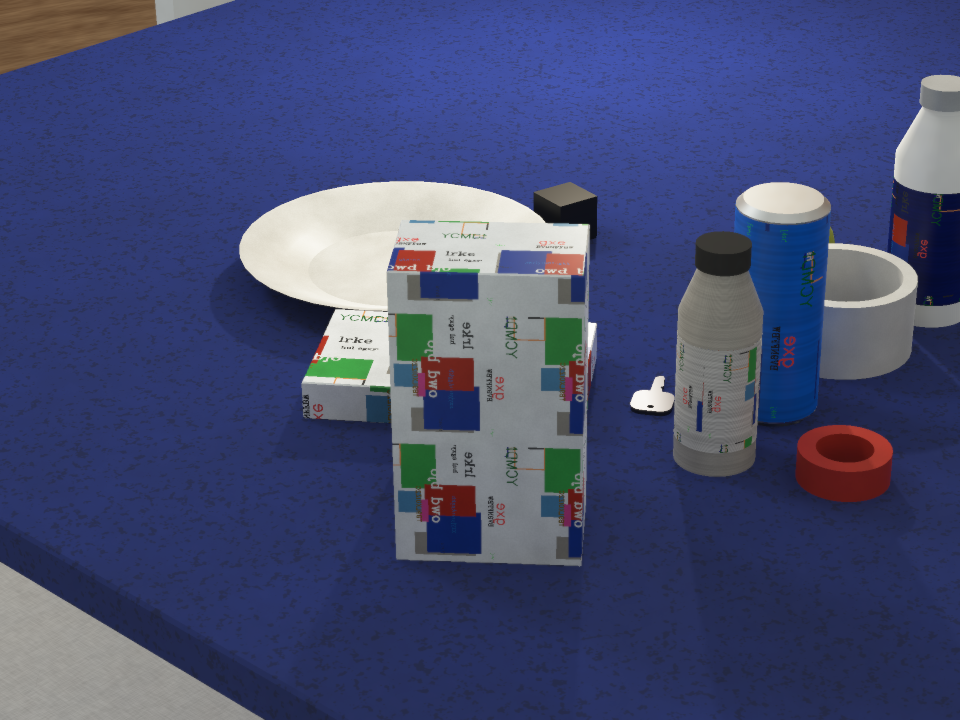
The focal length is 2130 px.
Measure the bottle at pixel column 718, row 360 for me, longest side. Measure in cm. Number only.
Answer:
13.8
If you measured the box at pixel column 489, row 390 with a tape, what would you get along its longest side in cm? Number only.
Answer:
17.7
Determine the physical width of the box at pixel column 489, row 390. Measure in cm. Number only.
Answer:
9.8
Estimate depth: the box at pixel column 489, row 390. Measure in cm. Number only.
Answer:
105.9
